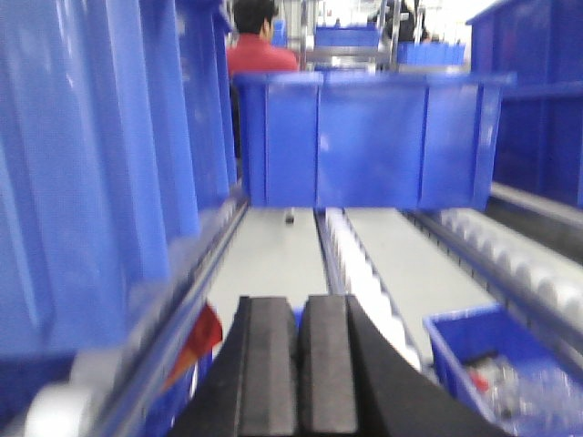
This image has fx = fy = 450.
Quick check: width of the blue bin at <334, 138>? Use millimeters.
170mm

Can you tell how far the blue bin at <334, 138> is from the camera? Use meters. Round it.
0.58m

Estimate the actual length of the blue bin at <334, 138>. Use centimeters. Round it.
33cm

